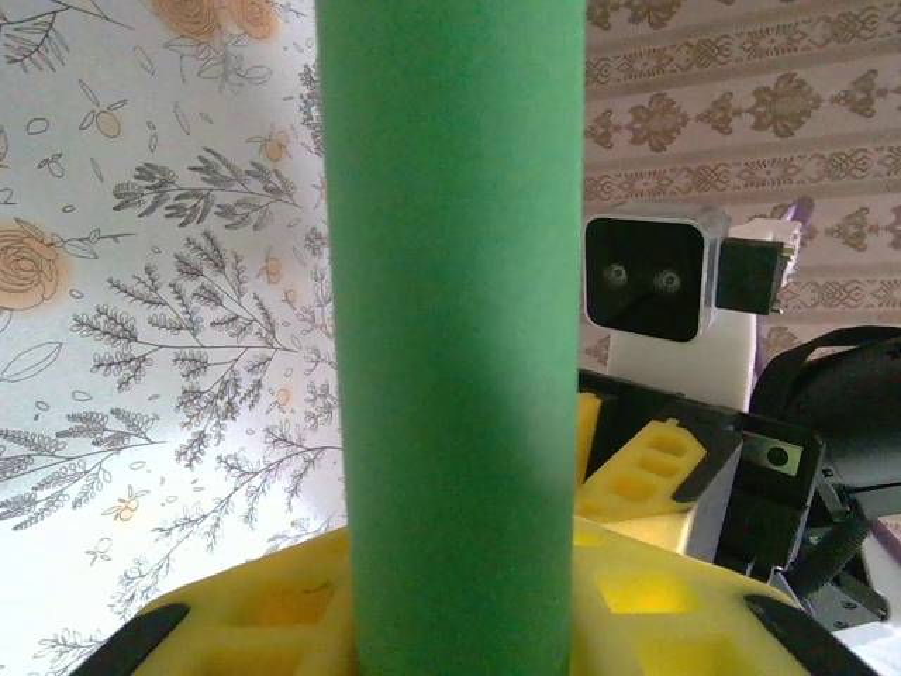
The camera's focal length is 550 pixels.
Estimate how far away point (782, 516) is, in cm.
16.7
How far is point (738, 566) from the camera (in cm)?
17.0
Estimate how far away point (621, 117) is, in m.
0.67
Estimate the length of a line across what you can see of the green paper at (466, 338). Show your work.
Actual span ≈ 2.2 cm
Edge pixels: (338, 338), (576, 338)
Span in the image = 576 − 338 = 238 px
